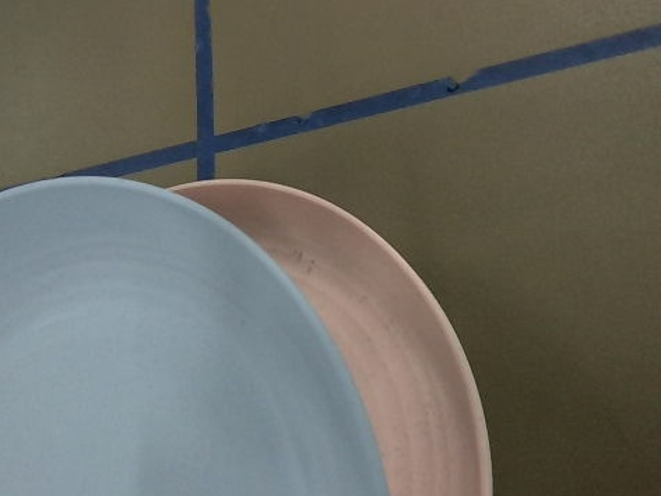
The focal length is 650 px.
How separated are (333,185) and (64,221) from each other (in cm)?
12.7

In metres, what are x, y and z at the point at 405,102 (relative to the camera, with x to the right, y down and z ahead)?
(0.035, -0.067, 0.293)

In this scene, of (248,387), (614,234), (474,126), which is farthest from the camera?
(474,126)

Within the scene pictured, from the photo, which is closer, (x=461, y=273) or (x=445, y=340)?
(x=445, y=340)

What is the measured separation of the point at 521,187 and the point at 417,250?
5.0 centimetres

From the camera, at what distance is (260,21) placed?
335mm

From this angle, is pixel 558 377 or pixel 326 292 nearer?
pixel 558 377

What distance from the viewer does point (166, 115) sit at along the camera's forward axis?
13.40 inches

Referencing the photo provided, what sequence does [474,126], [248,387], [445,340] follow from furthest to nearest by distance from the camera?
[474,126] > [445,340] > [248,387]

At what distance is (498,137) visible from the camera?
274mm

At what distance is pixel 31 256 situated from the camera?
20.9 cm

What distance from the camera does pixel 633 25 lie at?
0.872 feet

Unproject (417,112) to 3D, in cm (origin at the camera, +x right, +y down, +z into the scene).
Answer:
(3.9, -6.1, 29.0)

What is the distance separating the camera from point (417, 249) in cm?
27.4

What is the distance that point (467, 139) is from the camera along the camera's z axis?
0.915 feet

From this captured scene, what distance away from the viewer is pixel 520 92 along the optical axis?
275mm

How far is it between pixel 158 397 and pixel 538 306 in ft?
0.476

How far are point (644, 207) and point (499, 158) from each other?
5.9cm

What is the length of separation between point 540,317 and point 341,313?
0.077 m

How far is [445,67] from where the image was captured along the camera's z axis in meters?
0.291

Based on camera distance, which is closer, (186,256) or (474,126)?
(186,256)

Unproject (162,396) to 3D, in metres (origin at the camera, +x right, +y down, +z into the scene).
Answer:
(-0.052, 0.046, 0.202)
